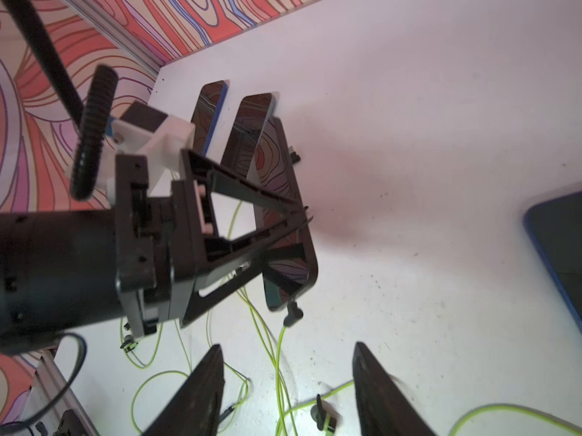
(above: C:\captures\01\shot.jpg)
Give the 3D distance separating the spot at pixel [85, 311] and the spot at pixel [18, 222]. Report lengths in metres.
0.05 meters
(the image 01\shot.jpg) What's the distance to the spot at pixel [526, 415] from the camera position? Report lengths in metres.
0.17 meters
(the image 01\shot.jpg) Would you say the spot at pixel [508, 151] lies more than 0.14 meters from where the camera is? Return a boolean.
True
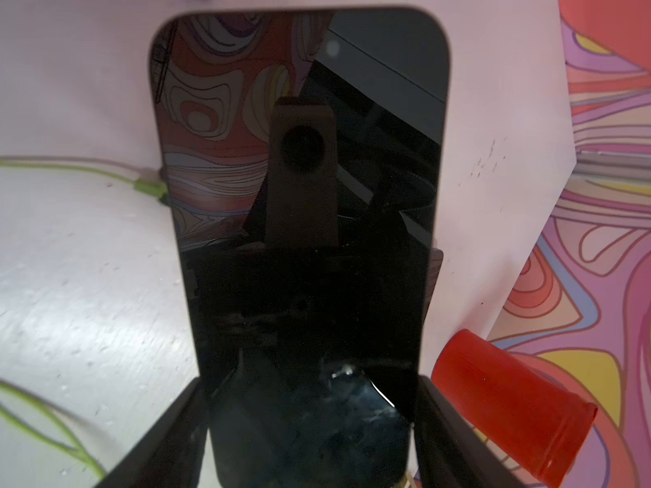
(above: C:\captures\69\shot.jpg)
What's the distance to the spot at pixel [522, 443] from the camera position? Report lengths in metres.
0.33 meters
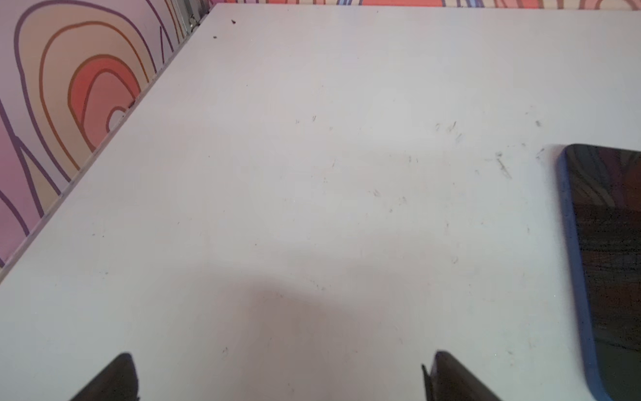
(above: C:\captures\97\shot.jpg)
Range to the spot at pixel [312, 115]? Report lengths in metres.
0.27 meters
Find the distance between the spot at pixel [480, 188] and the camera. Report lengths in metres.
0.22 meters
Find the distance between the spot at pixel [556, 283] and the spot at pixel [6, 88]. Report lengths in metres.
0.40 meters
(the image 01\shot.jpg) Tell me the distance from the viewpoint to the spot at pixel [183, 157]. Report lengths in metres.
0.13 meters
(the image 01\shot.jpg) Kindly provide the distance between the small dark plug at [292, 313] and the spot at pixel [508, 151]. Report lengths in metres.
0.22 meters
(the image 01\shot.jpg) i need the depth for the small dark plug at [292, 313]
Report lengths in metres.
0.17 meters
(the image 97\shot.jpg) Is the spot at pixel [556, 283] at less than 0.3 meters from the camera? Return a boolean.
True
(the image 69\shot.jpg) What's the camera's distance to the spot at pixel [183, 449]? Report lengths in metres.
0.08 meters
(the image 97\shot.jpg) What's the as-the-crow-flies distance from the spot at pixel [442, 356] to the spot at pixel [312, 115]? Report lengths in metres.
0.21 meters
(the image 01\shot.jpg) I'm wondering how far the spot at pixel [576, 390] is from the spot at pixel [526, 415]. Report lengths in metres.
0.03 meters
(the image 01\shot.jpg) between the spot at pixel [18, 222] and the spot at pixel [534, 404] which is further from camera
The spot at pixel [534, 404]
